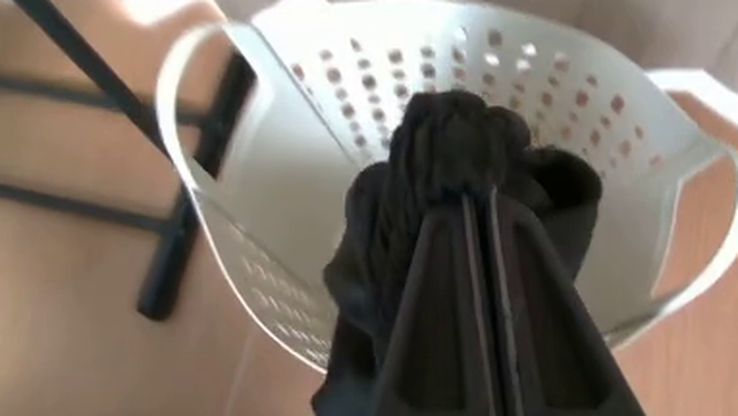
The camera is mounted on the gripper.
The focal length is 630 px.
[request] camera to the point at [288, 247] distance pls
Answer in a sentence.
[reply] The range from the camera to the point at [288, 247] is 683 millimeters.
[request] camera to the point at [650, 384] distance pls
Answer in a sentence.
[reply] The range from the camera to the point at [650, 384] is 749 millimeters.
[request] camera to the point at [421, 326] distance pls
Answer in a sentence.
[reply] The range from the camera to the point at [421, 326] is 88 millimeters.
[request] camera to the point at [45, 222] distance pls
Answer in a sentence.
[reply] The range from the camera to the point at [45, 222] is 928 millimeters.
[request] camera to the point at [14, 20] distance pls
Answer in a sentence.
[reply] The range from the camera to the point at [14, 20] is 1070 millimeters.
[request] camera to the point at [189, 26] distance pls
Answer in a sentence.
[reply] The range from the camera to the point at [189, 26] is 1036 millimeters.
